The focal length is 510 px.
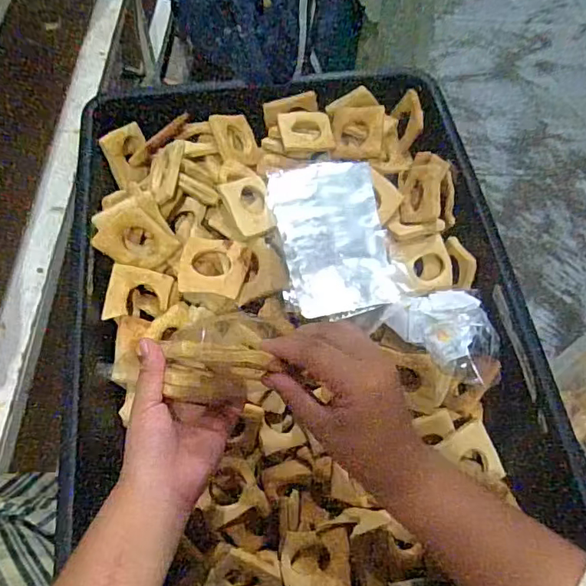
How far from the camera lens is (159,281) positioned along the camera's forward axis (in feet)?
1.61

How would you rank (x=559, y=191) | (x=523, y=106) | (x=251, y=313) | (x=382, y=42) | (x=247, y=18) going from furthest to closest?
1. (x=523, y=106)
2. (x=559, y=191)
3. (x=382, y=42)
4. (x=247, y=18)
5. (x=251, y=313)

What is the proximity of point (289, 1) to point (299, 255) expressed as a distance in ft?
1.82

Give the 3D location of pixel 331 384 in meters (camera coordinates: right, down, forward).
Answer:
(0.023, 0.055, 0.307)

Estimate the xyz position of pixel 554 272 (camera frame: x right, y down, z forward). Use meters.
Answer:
(0.535, -0.041, 1.057)

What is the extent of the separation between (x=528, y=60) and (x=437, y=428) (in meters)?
1.25

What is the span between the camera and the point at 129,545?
0.31 meters

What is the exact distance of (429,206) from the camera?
51.6cm

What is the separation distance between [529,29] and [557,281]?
2.799 feet

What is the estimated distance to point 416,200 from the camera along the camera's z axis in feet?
1.77

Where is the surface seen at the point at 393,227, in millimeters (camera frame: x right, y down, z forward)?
(103, -67, 533)

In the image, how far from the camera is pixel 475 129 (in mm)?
1273

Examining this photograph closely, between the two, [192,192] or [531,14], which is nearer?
[192,192]

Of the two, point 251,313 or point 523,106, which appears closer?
point 251,313

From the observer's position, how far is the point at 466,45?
1.41 metres

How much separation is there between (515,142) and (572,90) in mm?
332

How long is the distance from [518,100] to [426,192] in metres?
0.99

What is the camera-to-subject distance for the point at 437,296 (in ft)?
1.58

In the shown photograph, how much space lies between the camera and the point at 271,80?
0.92m

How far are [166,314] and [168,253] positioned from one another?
0.192 ft

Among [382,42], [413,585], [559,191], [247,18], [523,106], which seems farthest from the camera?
[523,106]

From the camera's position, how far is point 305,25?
0.88m

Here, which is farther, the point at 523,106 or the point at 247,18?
the point at 523,106
